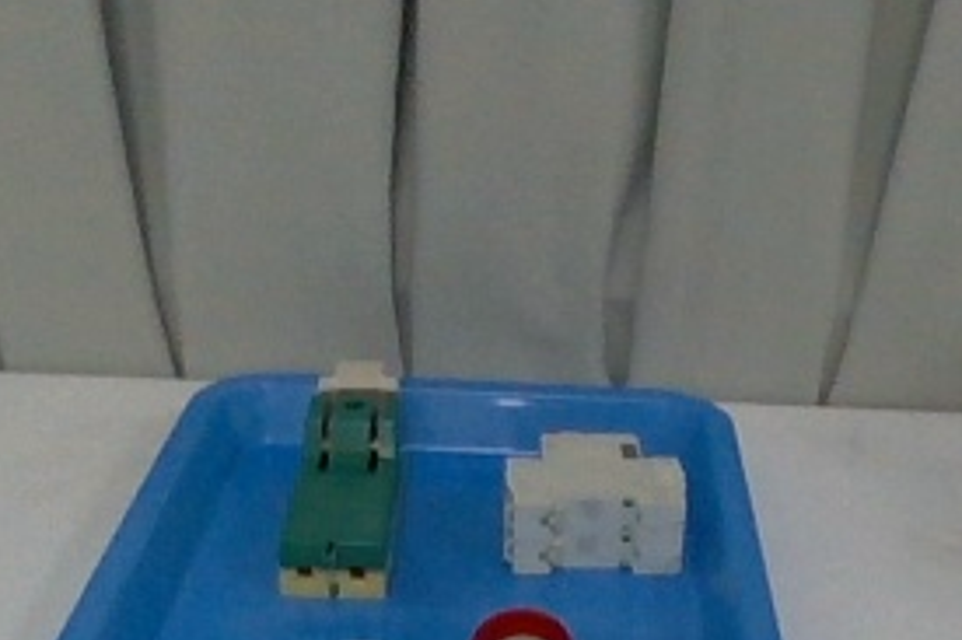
Planning a pinch grasp: is the green terminal block at (334, 554) narrower than the 3.2 centimetres finger gap? (yes/no)
Answer: no
Planning a pinch grasp: is the white blocky component at (592, 501) narrower than the 20 centimetres finger gap? (yes/no)
Answer: yes
Report the depth value at the white blocky component at (592, 501). (Unit: cm)
Answer: 59
